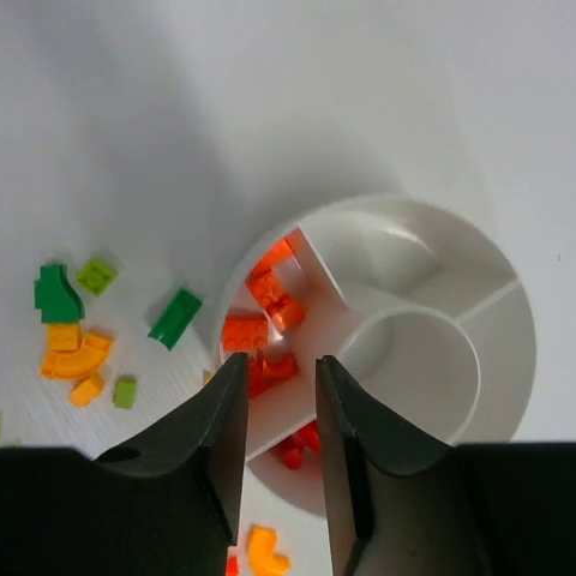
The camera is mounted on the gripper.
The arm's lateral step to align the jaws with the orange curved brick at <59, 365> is 0.13 metres to the left.
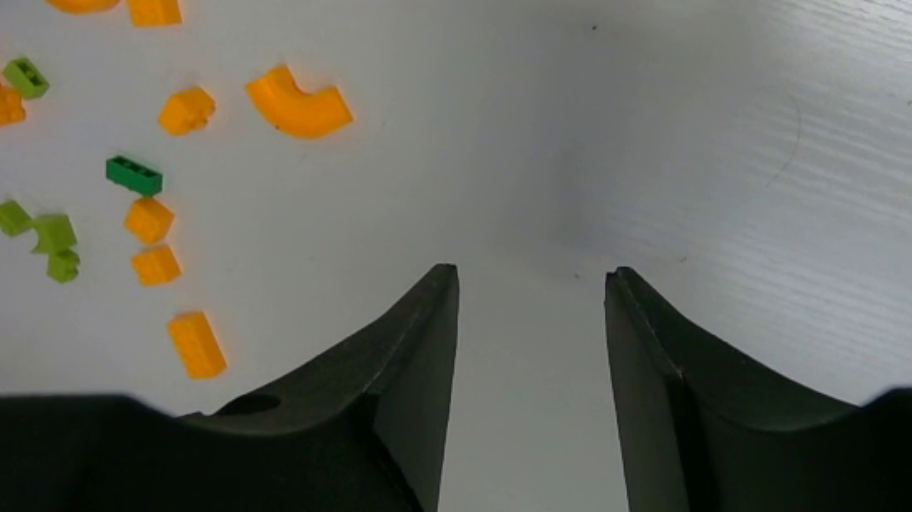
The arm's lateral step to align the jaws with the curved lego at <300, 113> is 0.09 metres to the left.
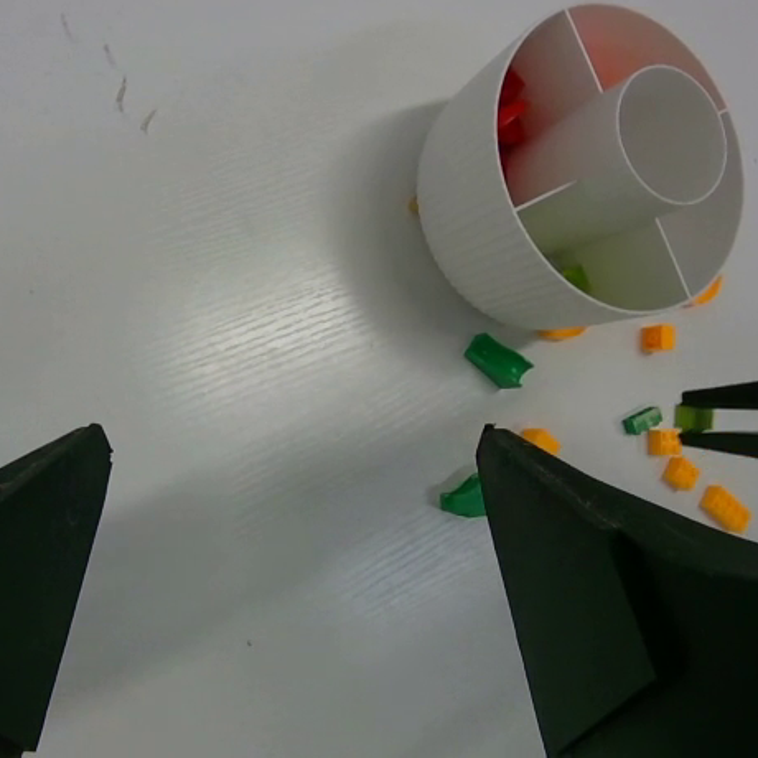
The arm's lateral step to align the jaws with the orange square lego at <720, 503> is 0.27 metres to the right.
